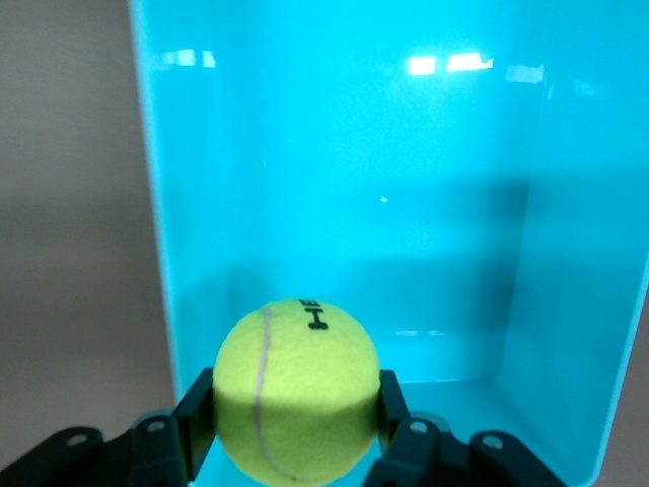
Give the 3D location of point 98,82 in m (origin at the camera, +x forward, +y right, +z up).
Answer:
(0.244, -0.143, 0.102)

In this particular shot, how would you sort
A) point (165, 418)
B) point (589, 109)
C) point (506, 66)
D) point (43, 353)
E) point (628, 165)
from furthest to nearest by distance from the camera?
point (43, 353), point (506, 66), point (589, 109), point (628, 165), point (165, 418)

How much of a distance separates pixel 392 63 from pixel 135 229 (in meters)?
0.207

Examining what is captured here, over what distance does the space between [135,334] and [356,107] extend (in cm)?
22.9

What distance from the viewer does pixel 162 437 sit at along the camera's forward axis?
108 millimetres

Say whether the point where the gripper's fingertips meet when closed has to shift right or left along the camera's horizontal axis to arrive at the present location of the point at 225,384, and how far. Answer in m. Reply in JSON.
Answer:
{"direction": "left", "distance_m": 0.023}

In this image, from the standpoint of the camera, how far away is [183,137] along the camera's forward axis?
196mm

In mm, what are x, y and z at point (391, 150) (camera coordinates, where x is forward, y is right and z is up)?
(271, 45, 65)

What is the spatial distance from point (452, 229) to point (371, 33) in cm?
14.5

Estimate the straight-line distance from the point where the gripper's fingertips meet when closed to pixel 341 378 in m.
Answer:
0.044

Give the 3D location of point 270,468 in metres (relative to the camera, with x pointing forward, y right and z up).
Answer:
(0.121, -0.018, -0.069)

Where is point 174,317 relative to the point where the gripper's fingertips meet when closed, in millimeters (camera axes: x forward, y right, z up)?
(24, -62, 25)

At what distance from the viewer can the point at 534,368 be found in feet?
0.908

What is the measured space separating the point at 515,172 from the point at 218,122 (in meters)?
0.210

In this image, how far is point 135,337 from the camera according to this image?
29.2 cm

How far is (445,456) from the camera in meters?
0.106

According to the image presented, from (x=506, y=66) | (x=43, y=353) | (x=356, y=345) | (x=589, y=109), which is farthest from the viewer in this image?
(x=43, y=353)

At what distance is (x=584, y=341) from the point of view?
23.2cm

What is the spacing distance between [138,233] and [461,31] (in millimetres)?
256

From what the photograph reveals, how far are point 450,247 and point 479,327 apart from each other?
2.88 inches

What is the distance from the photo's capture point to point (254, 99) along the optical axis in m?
0.255

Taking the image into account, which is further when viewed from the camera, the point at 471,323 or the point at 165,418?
the point at 471,323

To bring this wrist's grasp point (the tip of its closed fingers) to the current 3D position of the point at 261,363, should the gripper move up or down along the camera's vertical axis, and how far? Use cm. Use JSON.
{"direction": "up", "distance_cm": 2.2}

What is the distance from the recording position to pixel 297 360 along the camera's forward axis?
125 millimetres

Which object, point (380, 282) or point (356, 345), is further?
point (380, 282)

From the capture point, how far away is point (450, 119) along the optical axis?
0.879 ft

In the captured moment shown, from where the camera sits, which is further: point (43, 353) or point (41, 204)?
point (43, 353)
